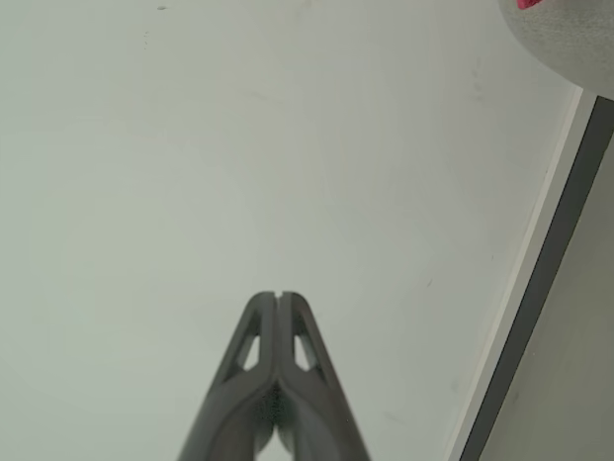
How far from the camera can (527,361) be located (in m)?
0.798

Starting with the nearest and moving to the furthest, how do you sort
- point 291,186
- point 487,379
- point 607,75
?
1. point 607,75
2. point 291,186
3. point 487,379

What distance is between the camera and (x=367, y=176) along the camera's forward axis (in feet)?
2.154

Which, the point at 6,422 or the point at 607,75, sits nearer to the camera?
the point at 607,75

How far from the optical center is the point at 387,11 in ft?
1.916

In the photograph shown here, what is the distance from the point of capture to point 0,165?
60.4 cm

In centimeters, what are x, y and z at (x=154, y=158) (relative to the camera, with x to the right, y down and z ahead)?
(-19.7, -9.2, 62.1)

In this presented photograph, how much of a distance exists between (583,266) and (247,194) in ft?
1.625

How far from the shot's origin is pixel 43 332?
2.297 ft

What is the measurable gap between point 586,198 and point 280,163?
1.438 ft

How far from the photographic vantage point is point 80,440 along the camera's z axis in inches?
30.92

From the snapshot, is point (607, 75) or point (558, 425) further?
point (558, 425)

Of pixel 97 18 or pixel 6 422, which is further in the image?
pixel 6 422

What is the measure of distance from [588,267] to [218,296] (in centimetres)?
53.6

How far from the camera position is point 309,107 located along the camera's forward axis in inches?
24.24

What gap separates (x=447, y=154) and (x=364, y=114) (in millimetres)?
126

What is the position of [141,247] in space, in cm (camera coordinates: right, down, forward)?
(-23.2, 2.4, 66.4)

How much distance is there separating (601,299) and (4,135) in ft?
2.672

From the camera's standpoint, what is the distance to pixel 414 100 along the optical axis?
0.626 m

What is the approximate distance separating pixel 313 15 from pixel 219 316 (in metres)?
0.424

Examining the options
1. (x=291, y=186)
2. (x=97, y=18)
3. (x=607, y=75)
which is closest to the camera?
(x=607, y=75)

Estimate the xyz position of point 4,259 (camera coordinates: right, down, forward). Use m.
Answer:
(-0.426, 0.040, 0.651)

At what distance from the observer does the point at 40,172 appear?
612 mm
